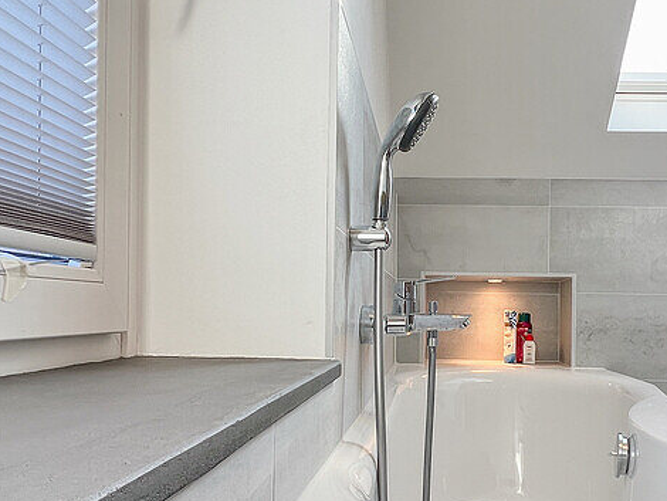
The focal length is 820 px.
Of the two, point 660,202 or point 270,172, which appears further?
point 660,202

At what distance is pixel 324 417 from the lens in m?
1.19

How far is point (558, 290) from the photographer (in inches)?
119

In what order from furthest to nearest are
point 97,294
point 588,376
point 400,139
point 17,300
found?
point 588,376 > point 400,139 > point 97,294 > point 17,300

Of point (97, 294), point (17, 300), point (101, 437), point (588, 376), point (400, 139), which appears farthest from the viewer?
point (588, 376)

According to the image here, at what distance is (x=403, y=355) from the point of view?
3.02m

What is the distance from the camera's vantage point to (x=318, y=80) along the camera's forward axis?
120 centimetres

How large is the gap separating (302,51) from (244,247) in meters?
0.29

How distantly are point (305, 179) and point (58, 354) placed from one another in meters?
0.41

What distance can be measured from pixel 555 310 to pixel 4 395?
8.32ft

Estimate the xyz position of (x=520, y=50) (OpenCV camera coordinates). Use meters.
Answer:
(0.58, -0.61, 2.51)

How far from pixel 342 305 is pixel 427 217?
5.28 ft

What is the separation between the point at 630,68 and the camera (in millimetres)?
2768

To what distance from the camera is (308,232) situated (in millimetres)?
1192

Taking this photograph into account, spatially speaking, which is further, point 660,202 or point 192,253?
point 660,202

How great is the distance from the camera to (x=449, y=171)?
9.46 ft

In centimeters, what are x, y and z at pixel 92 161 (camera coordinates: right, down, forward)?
(-31, -11, 113)

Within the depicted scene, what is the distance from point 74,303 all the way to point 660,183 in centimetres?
231

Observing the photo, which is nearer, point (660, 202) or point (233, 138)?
point (233, 138)

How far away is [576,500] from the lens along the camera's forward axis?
2.19m

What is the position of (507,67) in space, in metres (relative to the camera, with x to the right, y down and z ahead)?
(0.55, -0.57, 2.56)

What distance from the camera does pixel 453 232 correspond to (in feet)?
9.50

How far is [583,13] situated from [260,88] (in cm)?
149
